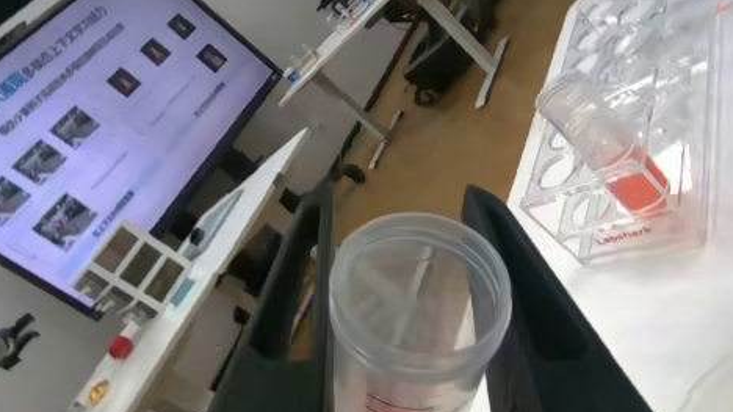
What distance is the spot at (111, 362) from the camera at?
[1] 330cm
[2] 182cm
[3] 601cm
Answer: 2
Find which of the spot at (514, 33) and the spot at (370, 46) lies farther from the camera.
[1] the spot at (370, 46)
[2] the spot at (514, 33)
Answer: 1
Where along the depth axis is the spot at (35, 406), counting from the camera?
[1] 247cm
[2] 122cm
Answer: 1
